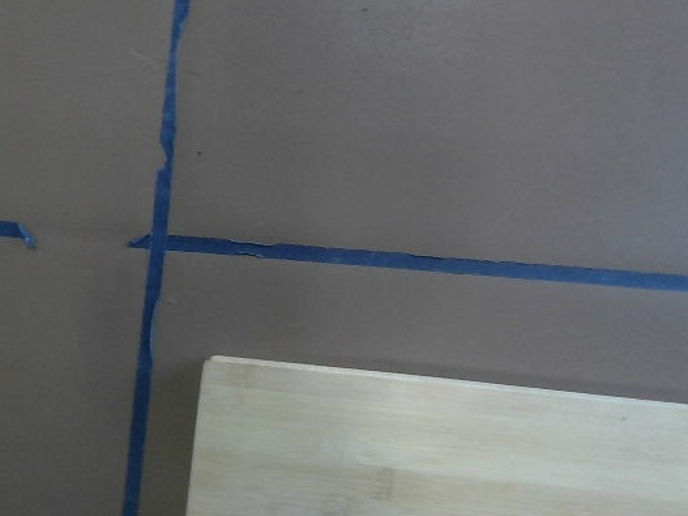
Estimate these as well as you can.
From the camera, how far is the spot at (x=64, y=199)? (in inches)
15.0 inches
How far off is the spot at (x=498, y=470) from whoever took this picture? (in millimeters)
363 millimeters
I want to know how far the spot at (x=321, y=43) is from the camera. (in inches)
15.1 inches
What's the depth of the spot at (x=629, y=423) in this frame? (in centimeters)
36.5 centimeters
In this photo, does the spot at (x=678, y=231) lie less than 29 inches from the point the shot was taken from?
yes
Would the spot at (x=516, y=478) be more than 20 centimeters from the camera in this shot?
yes
